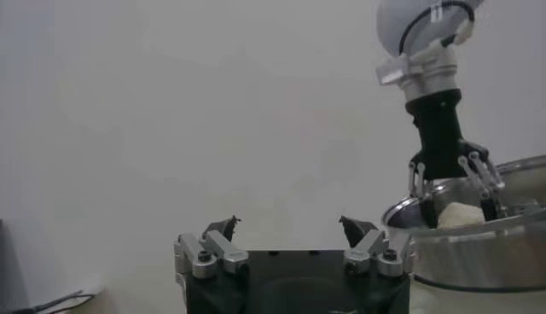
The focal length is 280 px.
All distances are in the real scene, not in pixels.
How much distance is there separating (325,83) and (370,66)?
12.4 centimetres

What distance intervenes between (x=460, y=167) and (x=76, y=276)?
87.3 cm

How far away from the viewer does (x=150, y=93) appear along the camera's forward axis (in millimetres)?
697

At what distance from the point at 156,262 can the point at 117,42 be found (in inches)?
21.95

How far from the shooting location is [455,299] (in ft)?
1.063

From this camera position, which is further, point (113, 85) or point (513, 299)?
point (113, 85)

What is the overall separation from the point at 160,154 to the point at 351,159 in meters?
0.481

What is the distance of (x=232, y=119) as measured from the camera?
0.701m

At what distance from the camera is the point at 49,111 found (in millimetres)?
698

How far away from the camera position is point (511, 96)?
780 millimetres

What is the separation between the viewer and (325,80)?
2.309 feet

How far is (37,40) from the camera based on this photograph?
2.264 feet

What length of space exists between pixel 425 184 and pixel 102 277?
0.770m

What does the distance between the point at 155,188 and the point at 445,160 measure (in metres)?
0.626

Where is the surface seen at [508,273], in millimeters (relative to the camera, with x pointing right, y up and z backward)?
(237, -113, -281)

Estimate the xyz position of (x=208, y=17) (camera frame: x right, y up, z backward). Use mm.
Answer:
(-159, 354, -689)

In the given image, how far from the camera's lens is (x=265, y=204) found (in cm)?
71.0

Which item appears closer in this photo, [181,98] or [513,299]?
[513,299]

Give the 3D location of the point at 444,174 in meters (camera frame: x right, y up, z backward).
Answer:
(0.226, -0.017, -0.368)

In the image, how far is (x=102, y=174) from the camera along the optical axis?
704 millimetres

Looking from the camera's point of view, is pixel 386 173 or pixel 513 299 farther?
pixel 386 173
